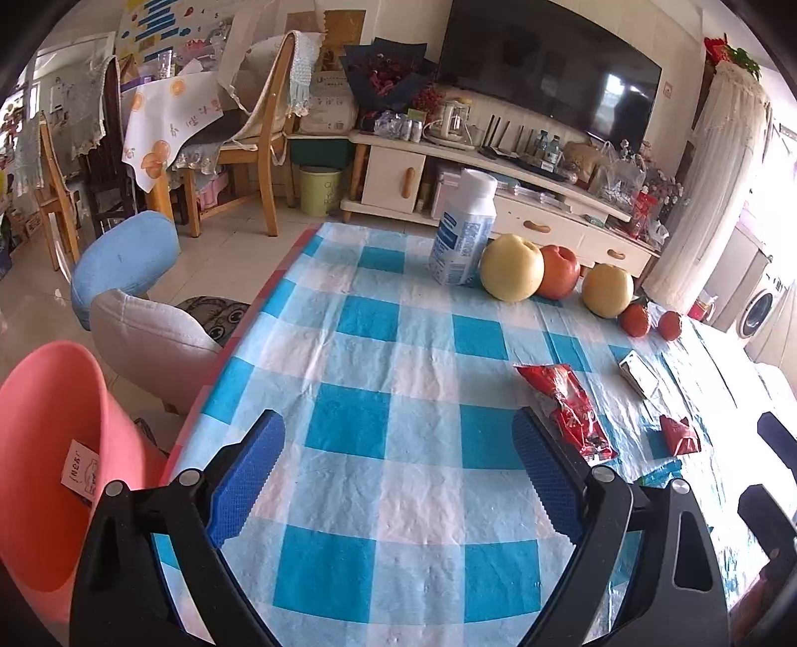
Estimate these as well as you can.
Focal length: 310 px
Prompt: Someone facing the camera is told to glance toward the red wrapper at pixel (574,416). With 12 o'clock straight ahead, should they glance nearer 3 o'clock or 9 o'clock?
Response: 9 o'clock

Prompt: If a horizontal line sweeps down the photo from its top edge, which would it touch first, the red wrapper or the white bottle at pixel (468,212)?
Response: the white bottle

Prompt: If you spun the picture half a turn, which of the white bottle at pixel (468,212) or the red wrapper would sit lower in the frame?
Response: the white bottle

